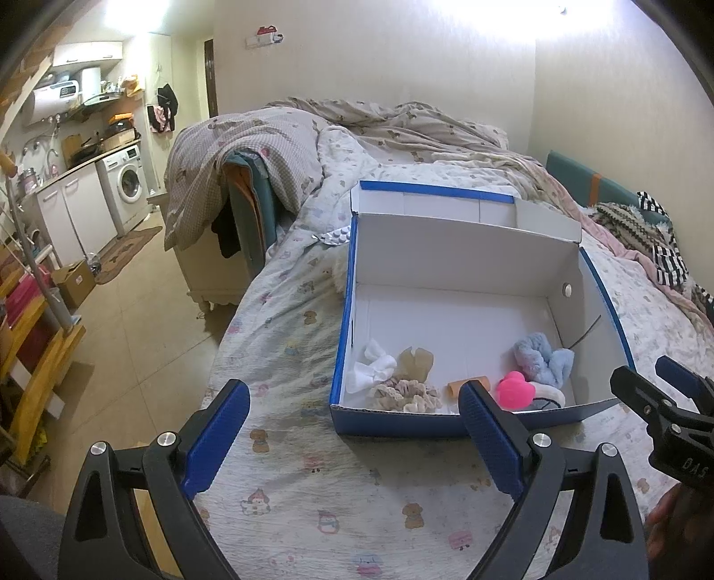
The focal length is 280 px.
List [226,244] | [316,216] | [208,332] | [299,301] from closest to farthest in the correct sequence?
[299,301]
[316,216]
[226,244]
[208,332]

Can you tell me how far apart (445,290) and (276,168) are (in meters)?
0.429

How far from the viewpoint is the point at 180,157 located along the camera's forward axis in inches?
23.72

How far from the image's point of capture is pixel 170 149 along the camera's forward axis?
2289mm

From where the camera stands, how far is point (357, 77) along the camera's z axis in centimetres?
121.8

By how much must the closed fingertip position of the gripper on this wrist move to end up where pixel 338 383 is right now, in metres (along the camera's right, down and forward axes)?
(-0.012, 0.023, 0.065)

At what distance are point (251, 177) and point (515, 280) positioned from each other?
1.672ft

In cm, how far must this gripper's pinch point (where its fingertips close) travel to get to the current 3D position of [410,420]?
9.1

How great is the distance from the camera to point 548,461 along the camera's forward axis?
5.5 cm

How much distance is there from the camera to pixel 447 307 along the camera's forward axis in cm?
38.0

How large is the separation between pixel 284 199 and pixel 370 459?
1.828 feet

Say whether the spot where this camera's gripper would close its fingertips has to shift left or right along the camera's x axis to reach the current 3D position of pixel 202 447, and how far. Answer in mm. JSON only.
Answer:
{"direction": "left", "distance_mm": 46}

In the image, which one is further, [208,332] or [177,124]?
[177,124]

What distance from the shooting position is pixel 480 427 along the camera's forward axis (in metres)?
0.085

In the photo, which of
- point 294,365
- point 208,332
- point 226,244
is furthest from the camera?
point 208,332

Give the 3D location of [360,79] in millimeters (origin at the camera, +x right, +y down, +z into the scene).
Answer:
(39, -1326, 1225)

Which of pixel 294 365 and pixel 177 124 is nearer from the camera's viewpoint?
pixel 294 365

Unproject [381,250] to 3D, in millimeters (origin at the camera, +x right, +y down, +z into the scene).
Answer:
(35, -69, 353)

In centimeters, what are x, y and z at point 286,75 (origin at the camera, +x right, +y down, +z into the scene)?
(-40.1, -136.1, 118.0)

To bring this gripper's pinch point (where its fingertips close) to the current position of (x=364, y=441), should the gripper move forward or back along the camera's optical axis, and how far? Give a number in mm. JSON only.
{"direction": "forward", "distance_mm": 133}

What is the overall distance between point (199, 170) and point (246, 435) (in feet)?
2.155

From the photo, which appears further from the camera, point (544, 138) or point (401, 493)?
point (544, 138)

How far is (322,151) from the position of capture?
0.911m

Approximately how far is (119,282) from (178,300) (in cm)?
72.3

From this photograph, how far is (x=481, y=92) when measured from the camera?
123.9cm

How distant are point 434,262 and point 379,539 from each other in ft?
1.102

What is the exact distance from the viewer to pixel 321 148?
0.921 meters
